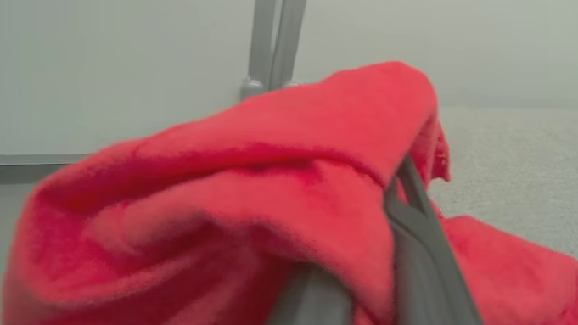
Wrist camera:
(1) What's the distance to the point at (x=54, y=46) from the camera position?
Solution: Roughly 64.9 centimetres.
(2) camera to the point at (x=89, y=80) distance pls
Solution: Roughly 69.4 centimetres.
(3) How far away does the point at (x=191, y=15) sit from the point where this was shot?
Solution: Roughly 65.3 centimetres.
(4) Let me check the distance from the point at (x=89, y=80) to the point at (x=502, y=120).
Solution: Roughly 62.5 centimetres.
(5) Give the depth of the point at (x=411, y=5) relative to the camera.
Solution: Roughly 70.3 centimetres.
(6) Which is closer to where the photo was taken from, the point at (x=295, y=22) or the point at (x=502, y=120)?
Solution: The point at (x=502, y=120).
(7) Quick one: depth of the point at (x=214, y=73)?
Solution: Roughly 72.5 centimetres.
